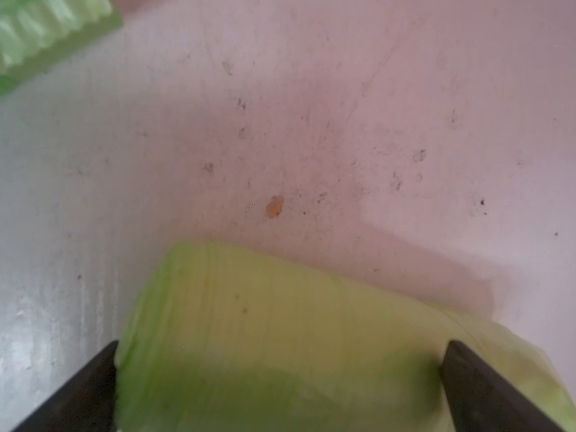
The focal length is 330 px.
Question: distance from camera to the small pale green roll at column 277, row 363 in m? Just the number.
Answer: 0.082

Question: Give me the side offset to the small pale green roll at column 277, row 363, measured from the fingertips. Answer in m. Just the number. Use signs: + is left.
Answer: +0.002

